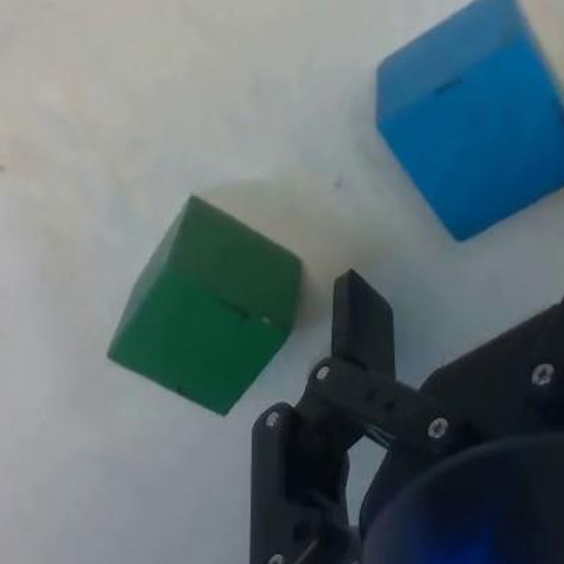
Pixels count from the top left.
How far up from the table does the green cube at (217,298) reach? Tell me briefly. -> The green cube at (217,298) stands 5.1cm high.
